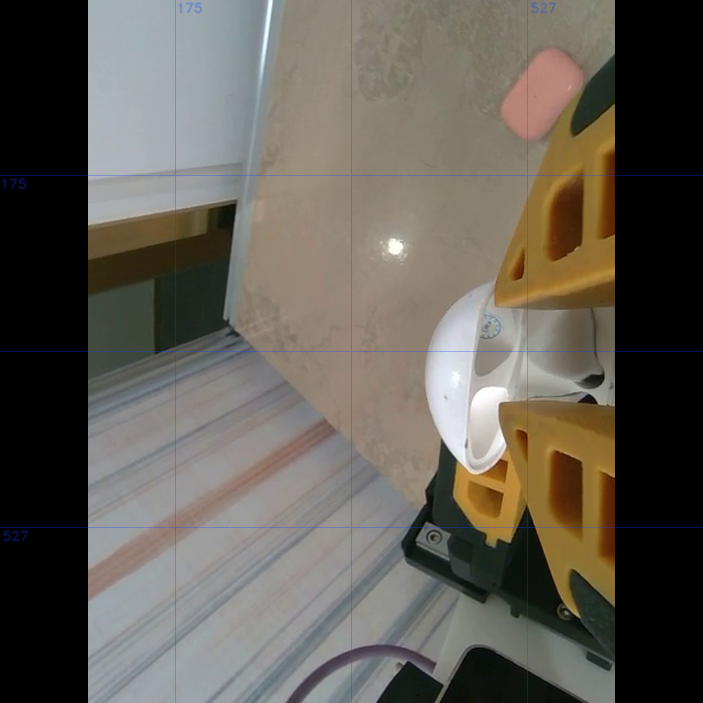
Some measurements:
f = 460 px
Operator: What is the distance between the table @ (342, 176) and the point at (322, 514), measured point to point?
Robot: They're about 0.479 meters apart.
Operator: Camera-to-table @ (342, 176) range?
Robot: Its depth is about 0.540 meters.
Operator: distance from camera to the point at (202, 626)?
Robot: Somewhere near 0.555 meters.
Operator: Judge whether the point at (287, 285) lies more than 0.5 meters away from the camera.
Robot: yep
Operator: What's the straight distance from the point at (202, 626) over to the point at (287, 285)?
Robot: Roughly 0.459 meters in a straight line.
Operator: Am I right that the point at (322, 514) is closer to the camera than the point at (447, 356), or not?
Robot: nope
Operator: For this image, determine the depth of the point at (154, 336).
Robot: Roughly 3.175 meters.
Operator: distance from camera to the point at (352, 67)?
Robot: That's 0.479 meters.
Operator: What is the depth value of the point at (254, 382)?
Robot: I'd say 0.837 meters.
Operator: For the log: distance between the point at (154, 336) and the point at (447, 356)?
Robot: About 3.366 meters, straight-line.
